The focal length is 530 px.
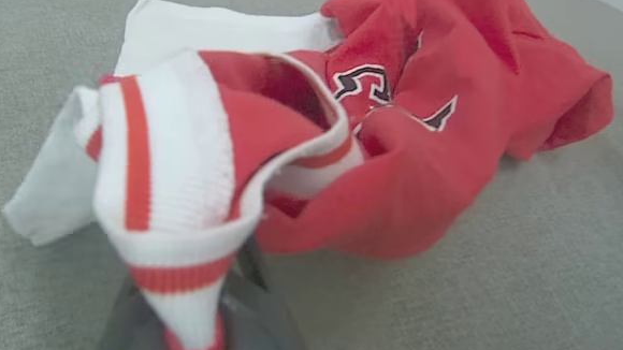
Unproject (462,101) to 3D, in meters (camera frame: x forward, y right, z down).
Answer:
(0.232, 0.059, -0.030)

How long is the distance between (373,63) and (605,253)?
5.74 inches

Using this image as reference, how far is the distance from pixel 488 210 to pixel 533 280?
0.041 m

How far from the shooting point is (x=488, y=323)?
23.2 cm

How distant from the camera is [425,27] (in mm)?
278

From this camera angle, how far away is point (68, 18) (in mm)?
302

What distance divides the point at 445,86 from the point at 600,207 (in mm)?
134

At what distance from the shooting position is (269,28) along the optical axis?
344 mm

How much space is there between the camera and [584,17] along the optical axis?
1.920ft

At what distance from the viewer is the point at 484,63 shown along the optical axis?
0.808 ft

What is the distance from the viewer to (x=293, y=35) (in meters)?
0.337

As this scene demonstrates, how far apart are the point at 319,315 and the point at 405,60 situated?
0.451 feet

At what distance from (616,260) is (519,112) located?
8.6 centimetres

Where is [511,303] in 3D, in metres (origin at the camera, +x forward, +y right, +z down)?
(0.245, 0.083, 0.055)

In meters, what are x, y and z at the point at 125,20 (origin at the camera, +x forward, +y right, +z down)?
(0.317, -0.117, -0.100)

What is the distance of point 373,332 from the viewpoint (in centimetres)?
20.8

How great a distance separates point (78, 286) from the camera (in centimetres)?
17.3
